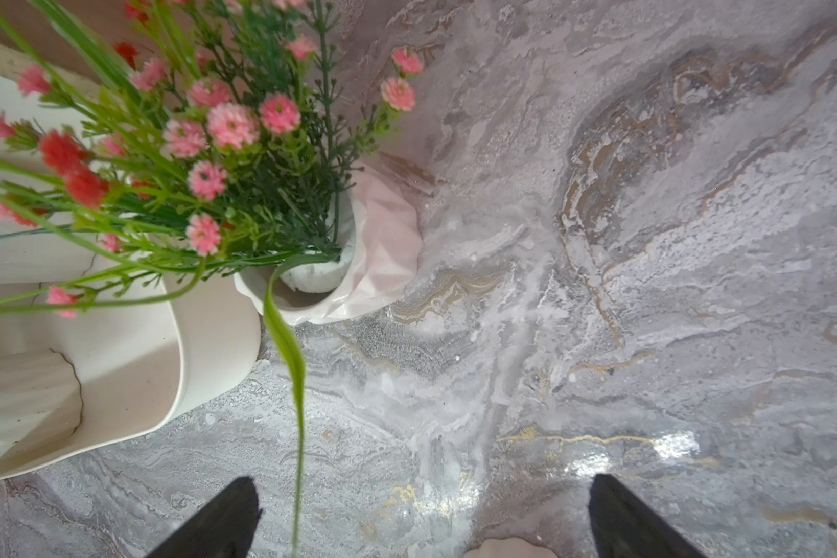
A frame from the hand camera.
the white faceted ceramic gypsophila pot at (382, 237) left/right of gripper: left
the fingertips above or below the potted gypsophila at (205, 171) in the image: below
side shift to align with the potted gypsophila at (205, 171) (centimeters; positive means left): +5.8
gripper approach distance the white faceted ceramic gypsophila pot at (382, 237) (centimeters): 10.7
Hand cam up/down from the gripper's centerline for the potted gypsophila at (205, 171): up
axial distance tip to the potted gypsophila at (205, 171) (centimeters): 3.4
